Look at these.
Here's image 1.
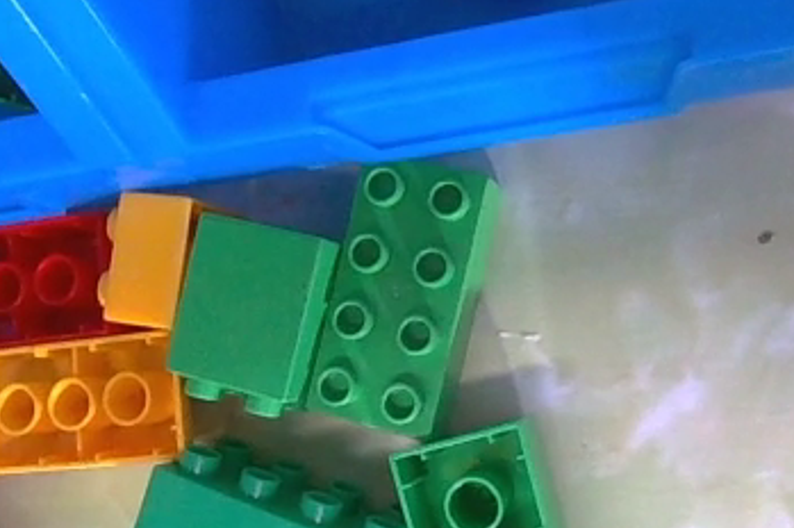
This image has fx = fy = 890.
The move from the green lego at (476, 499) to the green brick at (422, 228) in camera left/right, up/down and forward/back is 13 millimeters left, 63 millimeters up and 4 millimeters forward.
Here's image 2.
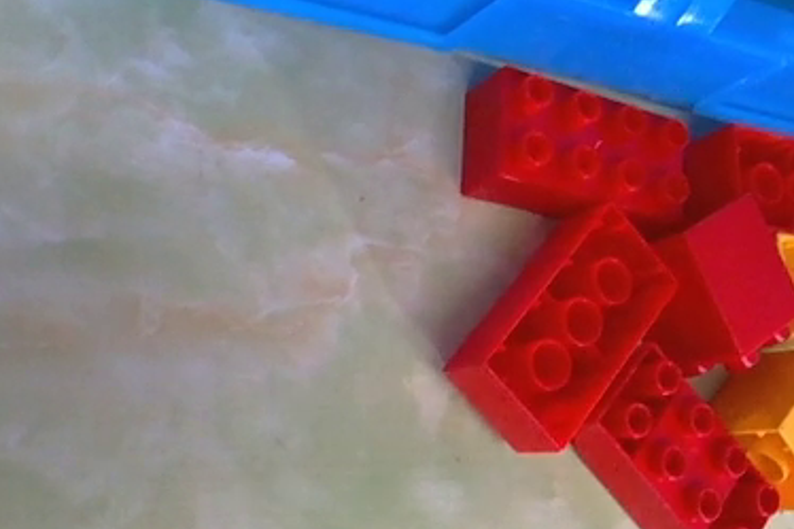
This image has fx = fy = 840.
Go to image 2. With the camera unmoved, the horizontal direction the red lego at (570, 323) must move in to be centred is left.
